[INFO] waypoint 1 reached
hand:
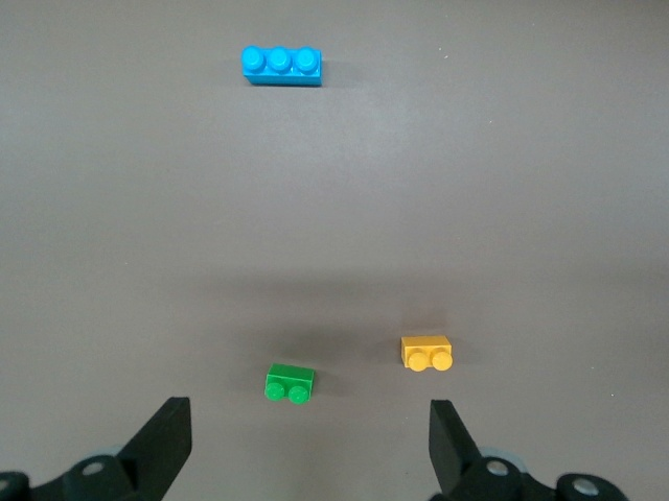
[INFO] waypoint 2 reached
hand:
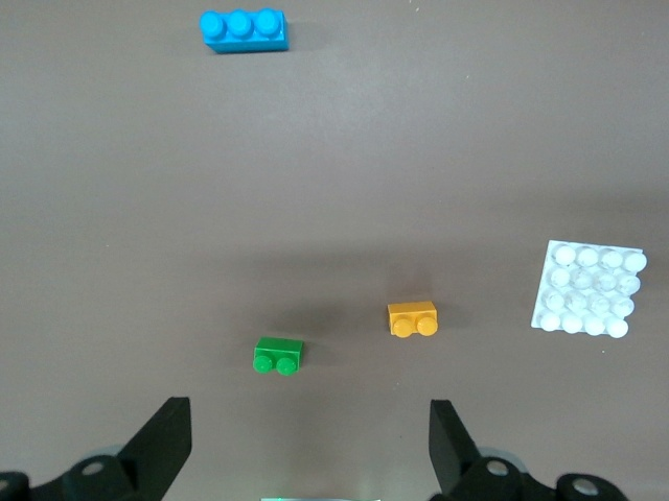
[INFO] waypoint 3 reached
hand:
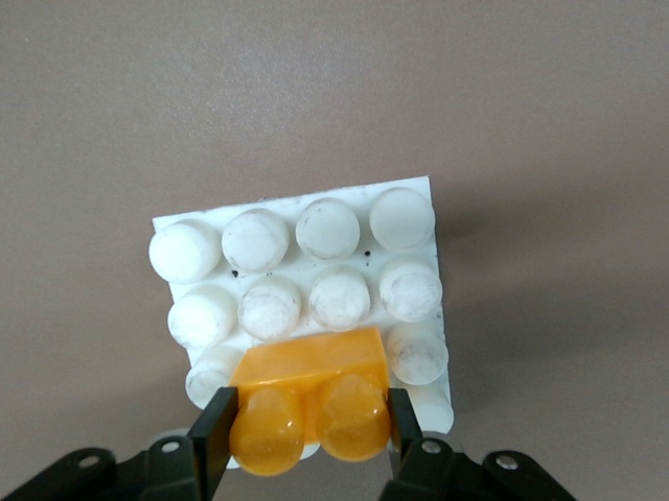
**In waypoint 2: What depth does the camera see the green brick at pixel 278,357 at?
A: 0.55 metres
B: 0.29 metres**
A

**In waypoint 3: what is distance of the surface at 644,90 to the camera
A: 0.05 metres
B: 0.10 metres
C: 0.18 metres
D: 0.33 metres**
C

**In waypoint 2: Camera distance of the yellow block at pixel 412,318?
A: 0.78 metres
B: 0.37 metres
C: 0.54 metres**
C

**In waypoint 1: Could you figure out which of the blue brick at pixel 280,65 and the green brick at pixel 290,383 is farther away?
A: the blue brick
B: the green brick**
B

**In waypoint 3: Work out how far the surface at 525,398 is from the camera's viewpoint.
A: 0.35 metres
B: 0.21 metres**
B

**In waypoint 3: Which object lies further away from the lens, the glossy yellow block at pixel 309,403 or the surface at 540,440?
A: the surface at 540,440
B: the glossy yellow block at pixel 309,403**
A

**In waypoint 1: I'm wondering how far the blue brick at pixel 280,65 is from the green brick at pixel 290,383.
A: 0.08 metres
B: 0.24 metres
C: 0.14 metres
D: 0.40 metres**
D

